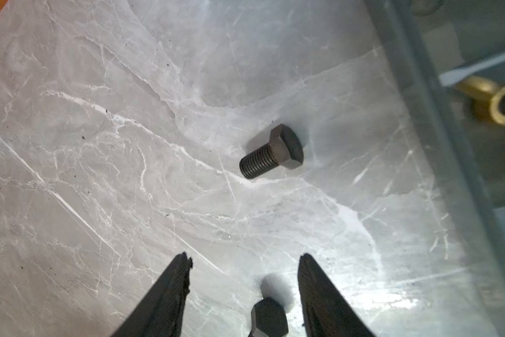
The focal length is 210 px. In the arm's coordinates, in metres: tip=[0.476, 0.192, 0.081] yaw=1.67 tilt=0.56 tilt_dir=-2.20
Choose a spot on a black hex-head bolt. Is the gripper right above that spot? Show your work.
Black hex-head bolt: at (282, 151)
Spot straight below the gripper: (279, 210)
Gap right in the picture ≈ 0.008 m
Gap up in the picture ≈ 0.042 m
Picture right, in the arm's axes = (cos(yaw), sin(yaw)) = (cos(1.67), sin(1.67)) = (-0.099, 0.995)
Picture up, in the arm's axes = (-sin(yaw), cos(yaw)) = (-0.995, -0.099)
Move = gap right × picture right + gap up × picture up = 0.008 × (-0.099, 0.995) + 0.042 × (-0.995, -0.099) = (-0.043, 0.004) m
Goal = tip + move = (0.476, 0.192) + (-0.043, 0.004) = (0.433, 0.196) m
Length of the move = √((-0.043)² + 0.004²) = 0.043 m
Lined up (within 0.02 m)? 0.043 ≥ 0.02, so no
